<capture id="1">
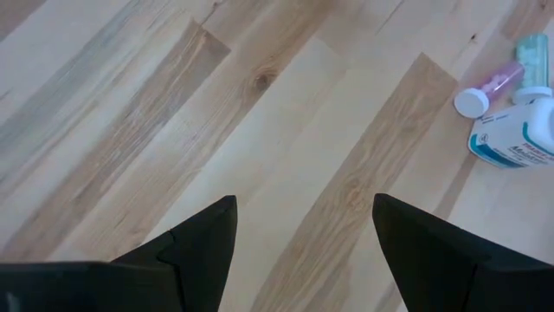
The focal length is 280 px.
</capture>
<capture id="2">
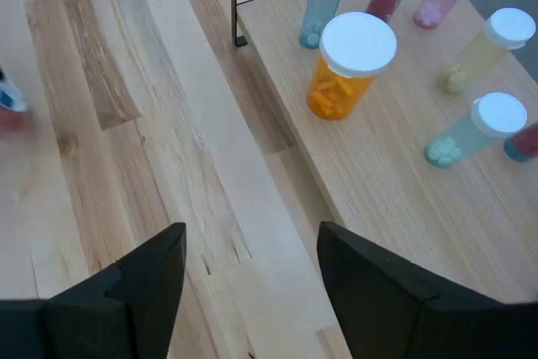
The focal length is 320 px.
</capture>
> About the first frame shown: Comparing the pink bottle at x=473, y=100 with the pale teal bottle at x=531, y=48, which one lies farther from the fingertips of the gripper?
pale teal bottle
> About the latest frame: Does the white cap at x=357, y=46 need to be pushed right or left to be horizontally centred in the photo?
left
